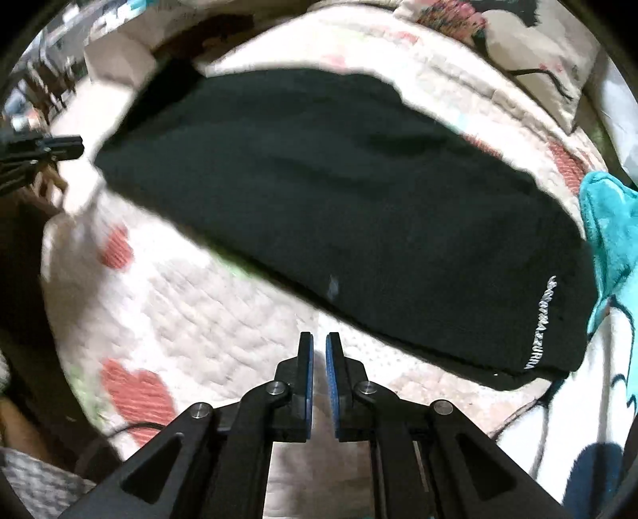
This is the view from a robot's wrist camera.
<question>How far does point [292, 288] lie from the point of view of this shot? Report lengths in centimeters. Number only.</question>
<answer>14.0</answer>
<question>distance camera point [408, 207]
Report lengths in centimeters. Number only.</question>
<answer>13.6</answer>
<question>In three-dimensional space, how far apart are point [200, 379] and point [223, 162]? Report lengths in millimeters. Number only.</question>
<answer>143</answer>
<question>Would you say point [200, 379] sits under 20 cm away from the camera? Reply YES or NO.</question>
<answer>YES</answer>
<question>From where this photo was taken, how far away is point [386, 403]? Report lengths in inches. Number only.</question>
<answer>2.6</answer>
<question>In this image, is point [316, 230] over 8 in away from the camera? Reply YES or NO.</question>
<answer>NO</answer>
